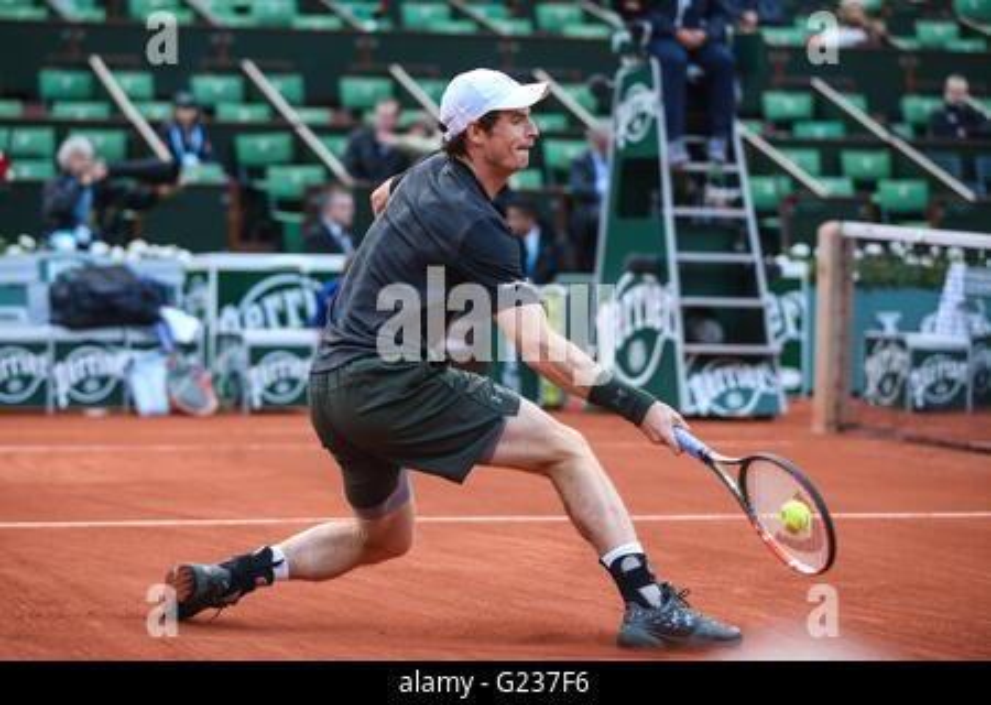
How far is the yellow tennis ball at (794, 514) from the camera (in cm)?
493.8
